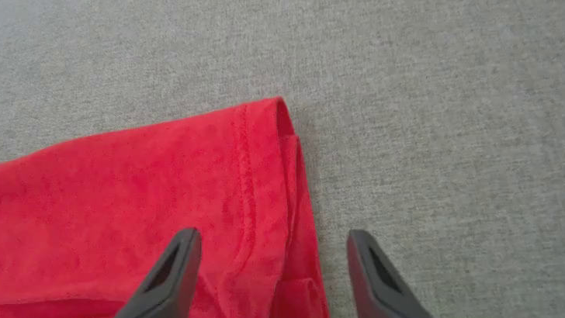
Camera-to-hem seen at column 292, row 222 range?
13 centimeters

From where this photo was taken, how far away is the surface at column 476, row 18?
18 centimeters

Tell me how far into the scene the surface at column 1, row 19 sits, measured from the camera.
30 centimeters

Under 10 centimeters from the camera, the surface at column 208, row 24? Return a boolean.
False

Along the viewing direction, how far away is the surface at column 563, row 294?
12 centimeters

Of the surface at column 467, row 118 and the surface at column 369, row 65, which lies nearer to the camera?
The surface at column 467, row 118

